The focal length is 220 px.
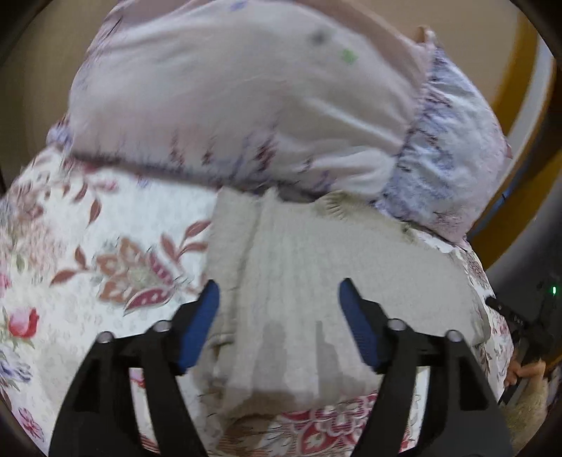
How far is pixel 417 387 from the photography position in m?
0.149

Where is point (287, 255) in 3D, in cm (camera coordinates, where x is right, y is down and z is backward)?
(0.7, 2.6, -21.8)

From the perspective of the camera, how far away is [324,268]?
0.743 ft

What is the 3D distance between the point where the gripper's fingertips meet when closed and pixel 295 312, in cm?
6.1

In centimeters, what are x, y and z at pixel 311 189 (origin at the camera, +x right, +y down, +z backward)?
(4.3, -5.6, -29.5)

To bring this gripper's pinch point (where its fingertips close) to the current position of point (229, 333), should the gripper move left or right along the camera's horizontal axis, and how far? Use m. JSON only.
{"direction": "left", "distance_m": 0.036}

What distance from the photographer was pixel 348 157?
266 mm

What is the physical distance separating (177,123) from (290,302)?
20.9cm

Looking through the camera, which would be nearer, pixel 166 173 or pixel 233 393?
pixel 233 393

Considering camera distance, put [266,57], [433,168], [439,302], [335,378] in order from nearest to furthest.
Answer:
[335,378] → [266,57] → [439,302] → [433,168]

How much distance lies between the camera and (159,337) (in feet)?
0.217

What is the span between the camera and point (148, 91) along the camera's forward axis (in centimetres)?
15.8

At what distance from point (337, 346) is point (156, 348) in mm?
153

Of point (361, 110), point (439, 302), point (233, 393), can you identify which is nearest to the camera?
point (233, 393)

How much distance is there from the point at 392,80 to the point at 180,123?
280 mm

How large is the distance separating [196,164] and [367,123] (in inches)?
8.80

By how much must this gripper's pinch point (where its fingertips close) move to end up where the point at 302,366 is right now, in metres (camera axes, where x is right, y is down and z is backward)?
(0.018, 0.070, -0.012)

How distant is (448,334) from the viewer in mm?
61

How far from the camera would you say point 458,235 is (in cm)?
44.7

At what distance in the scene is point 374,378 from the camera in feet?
0.492

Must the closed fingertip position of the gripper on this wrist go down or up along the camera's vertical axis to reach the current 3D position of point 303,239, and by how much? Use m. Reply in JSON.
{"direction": "up", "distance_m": 0.024}

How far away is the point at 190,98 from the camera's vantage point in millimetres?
173

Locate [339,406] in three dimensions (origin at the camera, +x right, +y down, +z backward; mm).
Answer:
(47, 140, -123)

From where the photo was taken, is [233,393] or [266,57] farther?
[266,57]

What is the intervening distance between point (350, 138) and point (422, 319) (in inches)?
10.15

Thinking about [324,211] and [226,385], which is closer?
[226,385]

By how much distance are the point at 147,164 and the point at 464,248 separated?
2.738 feet
